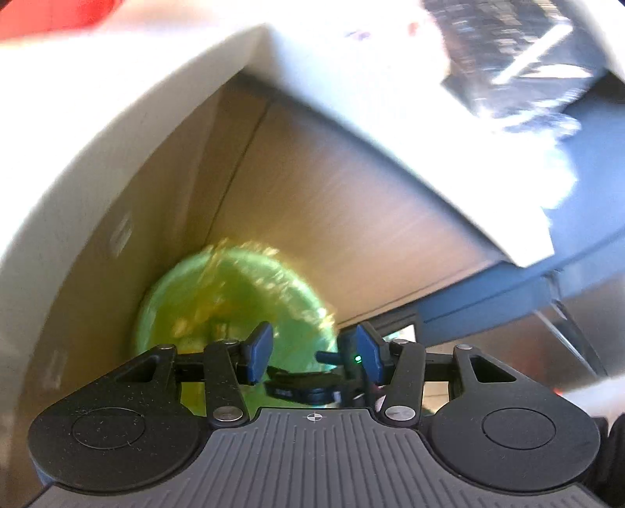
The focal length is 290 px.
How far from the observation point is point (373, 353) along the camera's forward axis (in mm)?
103

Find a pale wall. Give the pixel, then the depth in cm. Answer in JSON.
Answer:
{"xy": [97, 164], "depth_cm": 9.6}

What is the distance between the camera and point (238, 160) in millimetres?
331

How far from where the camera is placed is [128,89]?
109 millimetres

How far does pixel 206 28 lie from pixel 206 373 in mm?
231

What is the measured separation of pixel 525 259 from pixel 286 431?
0.43 m

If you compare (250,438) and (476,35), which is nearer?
(250,438)

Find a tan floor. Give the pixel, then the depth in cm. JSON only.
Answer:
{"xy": [351, 218], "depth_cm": 37.6}

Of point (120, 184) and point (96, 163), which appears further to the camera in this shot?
point (120, 184)

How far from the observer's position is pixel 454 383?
0.08 metres

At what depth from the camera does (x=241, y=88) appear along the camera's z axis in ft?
0.79

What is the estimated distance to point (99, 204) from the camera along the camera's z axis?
110mm

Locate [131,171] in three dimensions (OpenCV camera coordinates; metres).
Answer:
(-0.098, -0.046, 0.130)

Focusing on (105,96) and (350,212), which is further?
(350,212)

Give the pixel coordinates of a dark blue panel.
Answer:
[508, 289]

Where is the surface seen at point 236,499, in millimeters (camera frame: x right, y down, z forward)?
(-13, 42, 36)

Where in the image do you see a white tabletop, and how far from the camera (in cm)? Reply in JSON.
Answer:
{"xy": [371, 129], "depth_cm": 25.2}

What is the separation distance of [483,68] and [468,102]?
0.200 ft

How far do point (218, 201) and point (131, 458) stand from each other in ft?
1.27

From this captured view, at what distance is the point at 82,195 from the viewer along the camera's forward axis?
3.65 inches

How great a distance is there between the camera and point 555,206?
1.095 feet
